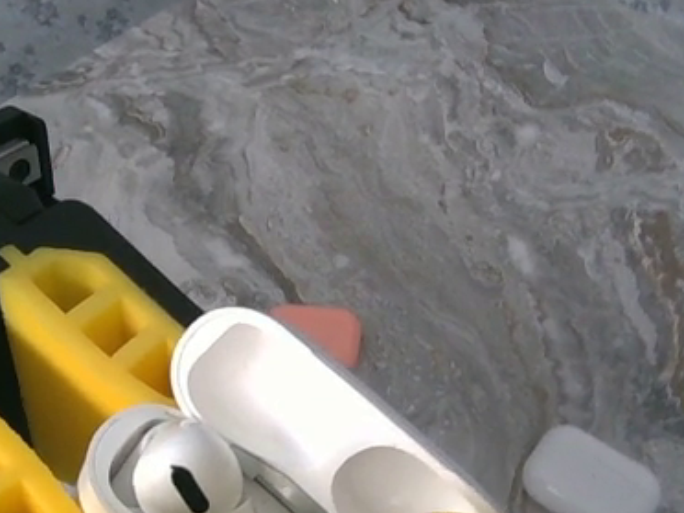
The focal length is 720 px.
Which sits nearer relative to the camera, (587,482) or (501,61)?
(587,482)

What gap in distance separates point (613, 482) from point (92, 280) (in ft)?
1.018

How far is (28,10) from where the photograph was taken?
26.37 inches

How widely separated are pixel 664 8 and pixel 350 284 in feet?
1.219

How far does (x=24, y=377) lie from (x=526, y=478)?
0.302 metres

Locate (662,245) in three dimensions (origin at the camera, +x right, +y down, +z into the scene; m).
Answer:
(0.197, -0.006, 0.470)

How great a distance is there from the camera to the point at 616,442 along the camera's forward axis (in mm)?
394

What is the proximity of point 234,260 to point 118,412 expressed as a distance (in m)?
0.390

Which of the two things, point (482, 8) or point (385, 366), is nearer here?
point (385, 366)

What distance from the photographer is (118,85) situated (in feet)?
2.060

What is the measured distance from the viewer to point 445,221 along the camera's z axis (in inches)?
19.58

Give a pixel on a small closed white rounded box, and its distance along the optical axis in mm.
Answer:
(591, 482), 361 mm

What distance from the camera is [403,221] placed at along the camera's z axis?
19.71 inches

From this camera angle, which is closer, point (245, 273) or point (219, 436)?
point (219, 436)

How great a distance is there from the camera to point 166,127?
0.586 metres

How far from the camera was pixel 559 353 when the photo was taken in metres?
0.429

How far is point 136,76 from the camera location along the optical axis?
632 mm

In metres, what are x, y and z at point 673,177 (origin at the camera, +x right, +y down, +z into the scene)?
(0.218, -0.052, 0.504)
